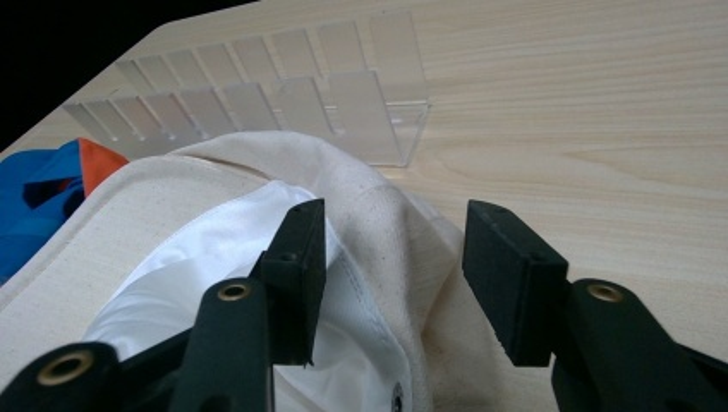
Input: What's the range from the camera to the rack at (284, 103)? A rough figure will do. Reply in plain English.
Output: From the lens, the rack at (284, 103) is about 0.22 m away.
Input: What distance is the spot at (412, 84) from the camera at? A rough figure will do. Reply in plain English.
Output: The distance between the lens and the spot at (412, 84) is 0.27 m.
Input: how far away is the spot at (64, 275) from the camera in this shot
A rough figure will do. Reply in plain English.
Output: Relative to the camera, the spot at (64, 275) sits at a depth of 0.21 m.
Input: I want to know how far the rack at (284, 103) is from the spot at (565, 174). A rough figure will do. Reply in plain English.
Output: The distance separating the rack at (284, 103) and the spot at (565, 174) is roughly 0.16 m.
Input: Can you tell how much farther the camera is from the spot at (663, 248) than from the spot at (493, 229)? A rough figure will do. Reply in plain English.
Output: The range offset of the spot at (663, 248) beyond the spot at (493, 229) is 0.07 m.
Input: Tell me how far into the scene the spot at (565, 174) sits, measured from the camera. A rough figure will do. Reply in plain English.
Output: The distance from the camera to the spot at (565, 174) is 0.19 m.
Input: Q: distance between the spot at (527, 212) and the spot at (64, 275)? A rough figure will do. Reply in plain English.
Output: The estimated distance from the spot at (64, 275) to the spot at (527, 212) is 0.25 m.
